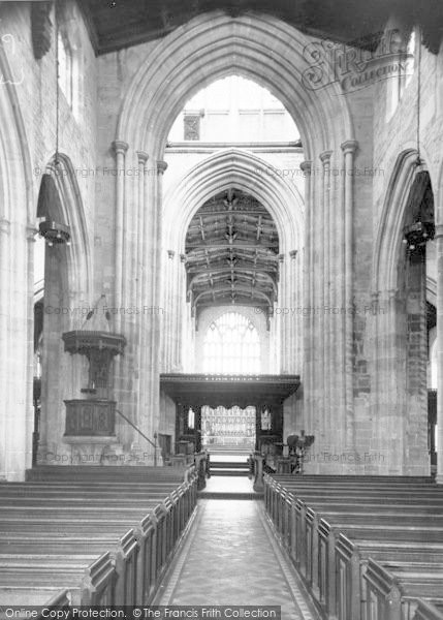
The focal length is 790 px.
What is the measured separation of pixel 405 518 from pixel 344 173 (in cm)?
1317

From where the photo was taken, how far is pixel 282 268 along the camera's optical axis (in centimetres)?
3103

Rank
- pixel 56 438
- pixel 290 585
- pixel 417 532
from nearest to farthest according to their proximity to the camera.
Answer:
pixel 417 532 → pixel 290 585 → pixel 56 438

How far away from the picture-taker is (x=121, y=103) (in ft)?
63.1

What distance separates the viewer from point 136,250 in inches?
752

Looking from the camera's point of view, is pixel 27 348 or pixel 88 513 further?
pixel 27 348

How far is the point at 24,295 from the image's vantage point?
1272cm

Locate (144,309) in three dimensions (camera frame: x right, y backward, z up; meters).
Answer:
(-1.87, -19.09, 0.01)

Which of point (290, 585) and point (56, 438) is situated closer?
point (290, 585)

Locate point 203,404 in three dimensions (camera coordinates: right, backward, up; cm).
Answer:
(-59, -2662, -318)

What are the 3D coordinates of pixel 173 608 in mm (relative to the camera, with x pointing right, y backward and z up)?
(-384, -6391, -2410)

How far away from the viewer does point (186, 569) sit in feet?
27.0

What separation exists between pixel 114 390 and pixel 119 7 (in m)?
8.67

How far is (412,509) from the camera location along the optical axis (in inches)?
317

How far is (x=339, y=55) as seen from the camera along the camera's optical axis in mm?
19250

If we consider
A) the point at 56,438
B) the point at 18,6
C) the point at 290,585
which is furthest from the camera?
the point at 56,438

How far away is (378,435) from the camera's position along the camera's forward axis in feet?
58.2

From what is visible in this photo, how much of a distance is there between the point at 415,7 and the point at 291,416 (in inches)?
609

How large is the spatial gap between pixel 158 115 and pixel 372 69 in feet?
17.5

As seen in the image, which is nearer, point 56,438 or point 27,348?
point 27,348

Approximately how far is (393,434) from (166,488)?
26.9 feet

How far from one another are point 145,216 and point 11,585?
1609cm

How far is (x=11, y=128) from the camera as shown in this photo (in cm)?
1245
